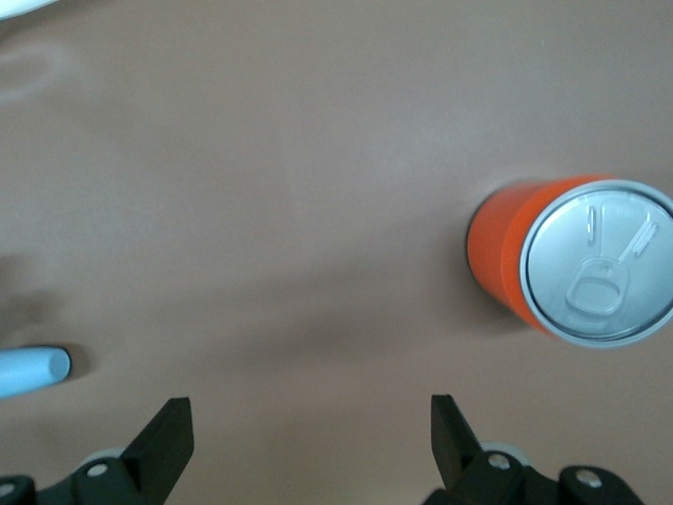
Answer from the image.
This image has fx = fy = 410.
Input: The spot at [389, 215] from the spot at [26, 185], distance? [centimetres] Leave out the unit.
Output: 59.2
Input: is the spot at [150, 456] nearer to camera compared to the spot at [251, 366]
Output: yes
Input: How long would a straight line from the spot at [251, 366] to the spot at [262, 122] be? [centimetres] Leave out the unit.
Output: 38.7
